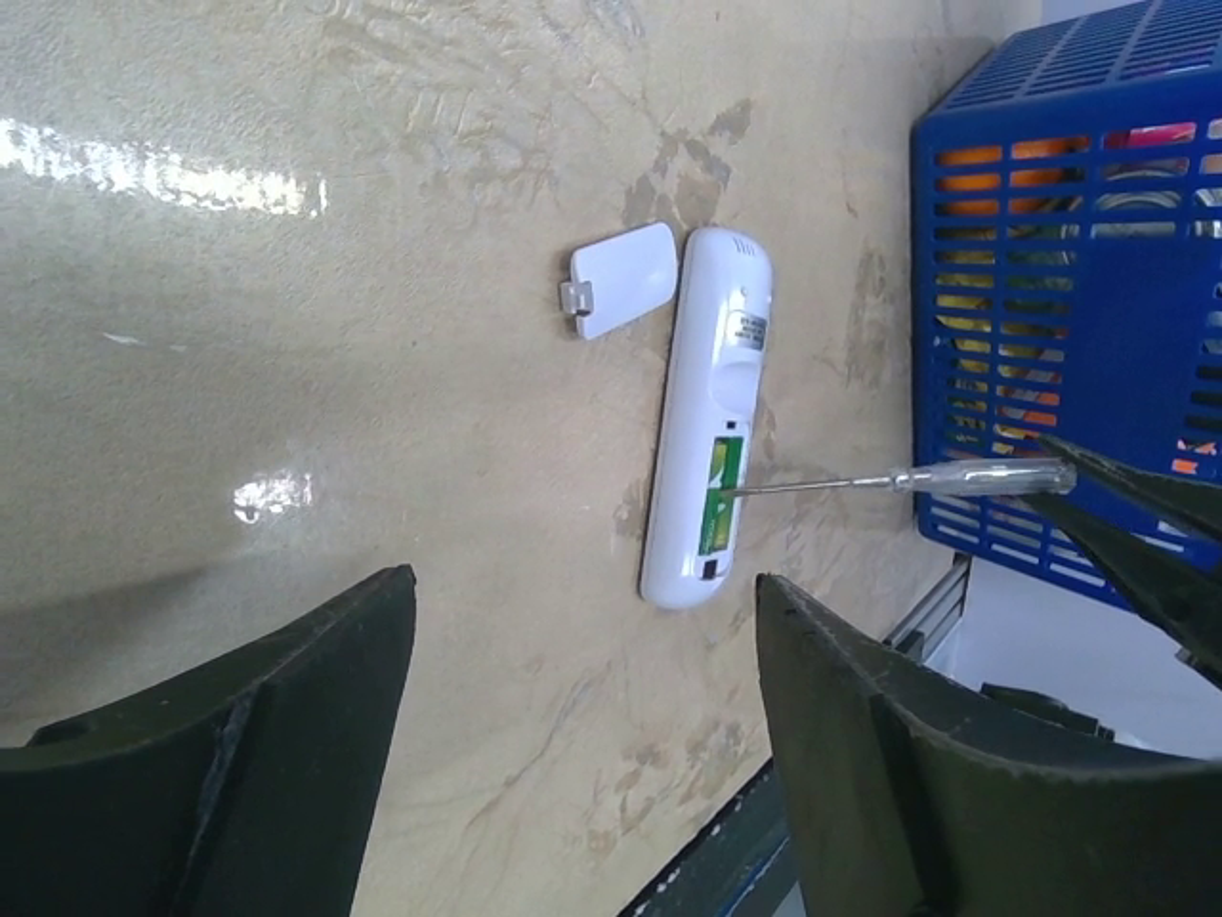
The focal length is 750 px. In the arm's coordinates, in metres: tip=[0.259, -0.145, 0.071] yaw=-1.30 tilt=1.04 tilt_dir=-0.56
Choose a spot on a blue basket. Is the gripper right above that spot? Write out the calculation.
Blue basket: pixel (1066, 167)
Spot straight below the gripper: (389, 527)
Error right in the picture ≈ 0.372 m
Error up in the picture ≈ 0.130 m
Picture right, in the arm's axes = (cos(yaw), sin(yaw)) = (cos(-1.30), sin(-1.30)) = (0.267, -0.964)
Picture up, in the arm's axes = (-sin(yaw), cos(yaw)) = (0.964, 0.267)
Move = error right · picture right + error up · picture up = 0.372 · (0.267, -0.964) + 0.130 · (0.964, 0.267) = (0.225, -0.324) m
Goal = tip + move = (0.259, -0.145) + (0.225, -0.324) = (0.484, -0.469) m
Length of the move = √(0.225² + (-0.324)²) = 0.394 m
Lined up (within 0.02 m)? 0.394 ≥ 0.02, so no
